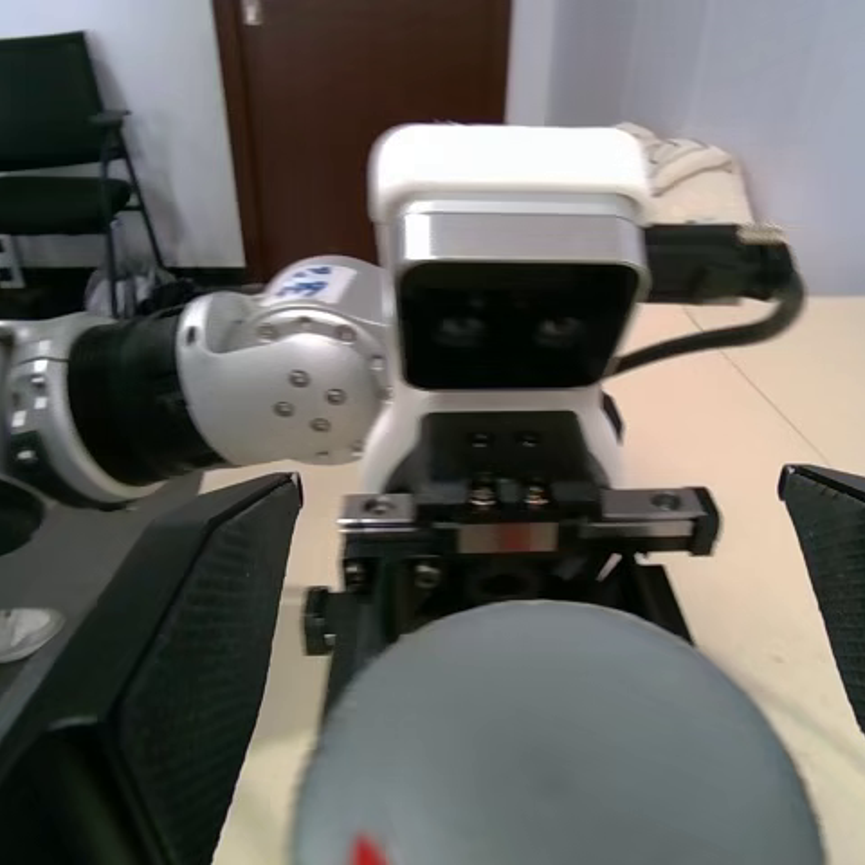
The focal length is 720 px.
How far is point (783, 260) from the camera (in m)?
0.142
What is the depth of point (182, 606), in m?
0.065
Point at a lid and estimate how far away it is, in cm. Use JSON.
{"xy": [555, 737], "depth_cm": 6.8}
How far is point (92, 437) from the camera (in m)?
0.218
